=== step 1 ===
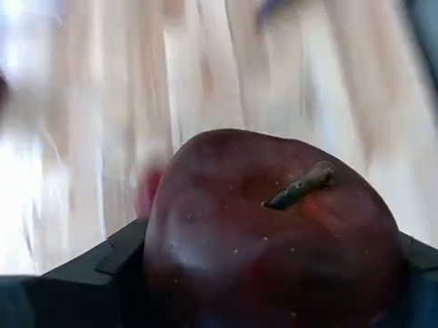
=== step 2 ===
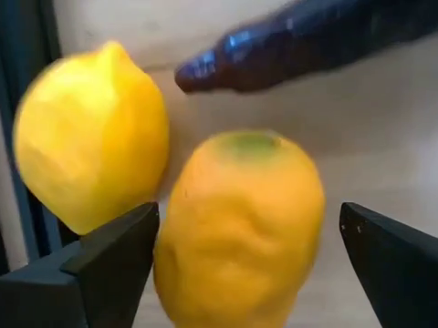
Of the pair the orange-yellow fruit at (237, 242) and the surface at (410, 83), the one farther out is the surface at (410, 83).
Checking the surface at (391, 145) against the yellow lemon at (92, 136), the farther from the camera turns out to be the surface at (391, 145).
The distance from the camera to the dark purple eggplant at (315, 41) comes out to 3.8 inches.
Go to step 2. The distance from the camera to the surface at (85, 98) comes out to 3.8 inches.
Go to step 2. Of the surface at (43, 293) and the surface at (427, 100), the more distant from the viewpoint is the surface at (427, 100).
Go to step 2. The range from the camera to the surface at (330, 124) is 4.7 inches.
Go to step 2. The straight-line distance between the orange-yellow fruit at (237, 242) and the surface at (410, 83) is 3.6 inches.
